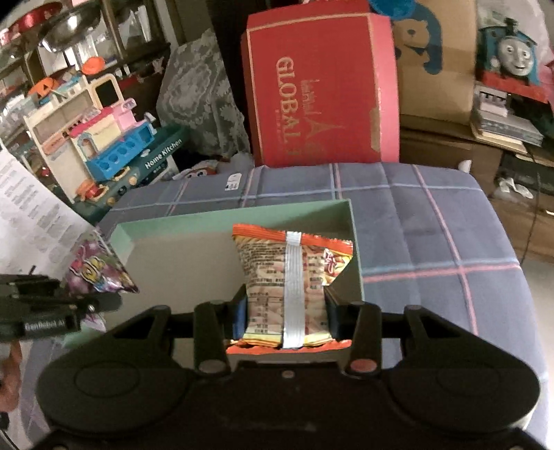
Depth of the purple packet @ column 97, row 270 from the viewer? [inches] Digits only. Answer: 7.1
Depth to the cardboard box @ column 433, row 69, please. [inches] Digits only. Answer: 16.9
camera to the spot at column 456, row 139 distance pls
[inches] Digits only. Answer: 19.5
